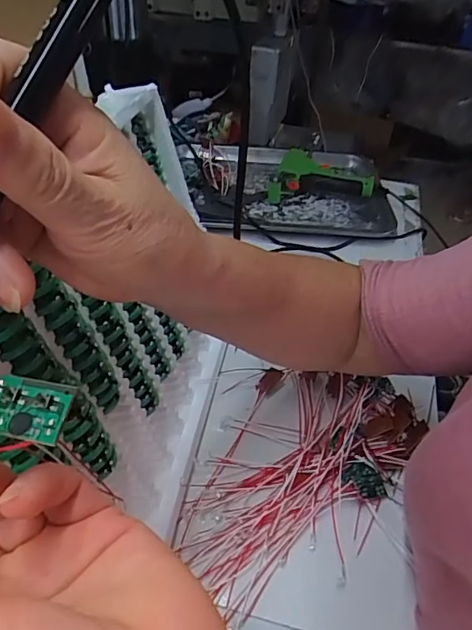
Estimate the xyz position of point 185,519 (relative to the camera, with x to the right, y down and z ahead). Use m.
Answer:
(-0.038, 0.154, 0.369)

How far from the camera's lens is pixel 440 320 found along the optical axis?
1.021 feet

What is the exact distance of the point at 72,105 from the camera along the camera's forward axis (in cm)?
17.3

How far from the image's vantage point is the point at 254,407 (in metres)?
0.449

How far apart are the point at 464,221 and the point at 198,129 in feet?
5.372

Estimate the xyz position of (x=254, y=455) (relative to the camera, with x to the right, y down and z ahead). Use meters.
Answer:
(0.016, 0.117, 0.410)

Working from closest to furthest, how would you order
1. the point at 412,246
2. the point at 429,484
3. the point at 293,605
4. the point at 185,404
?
1. the point at 429,484
2. the point at 293,605
3. the point at 185,404
4. the point at 412,246

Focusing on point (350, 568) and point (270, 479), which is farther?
point (270, 479)

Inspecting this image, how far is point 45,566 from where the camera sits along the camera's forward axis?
17.3 cm

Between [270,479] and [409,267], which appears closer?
[409,267]

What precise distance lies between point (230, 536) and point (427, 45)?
6.966 ft

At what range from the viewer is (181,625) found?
150 mm

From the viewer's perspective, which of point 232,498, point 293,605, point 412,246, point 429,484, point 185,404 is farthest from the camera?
point 412,246

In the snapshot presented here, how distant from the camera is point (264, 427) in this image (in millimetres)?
432

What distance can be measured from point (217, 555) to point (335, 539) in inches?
3.52

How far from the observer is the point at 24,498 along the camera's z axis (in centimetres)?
15.3

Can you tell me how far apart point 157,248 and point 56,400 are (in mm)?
73

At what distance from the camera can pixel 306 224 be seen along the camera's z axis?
0.698 metres

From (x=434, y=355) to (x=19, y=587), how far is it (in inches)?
10.85

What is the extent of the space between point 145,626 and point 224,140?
36.24 inches

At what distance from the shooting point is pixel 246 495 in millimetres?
386

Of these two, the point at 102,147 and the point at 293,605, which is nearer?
the point at 102,147

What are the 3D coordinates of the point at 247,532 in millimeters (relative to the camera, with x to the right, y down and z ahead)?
(8, 160, 360)
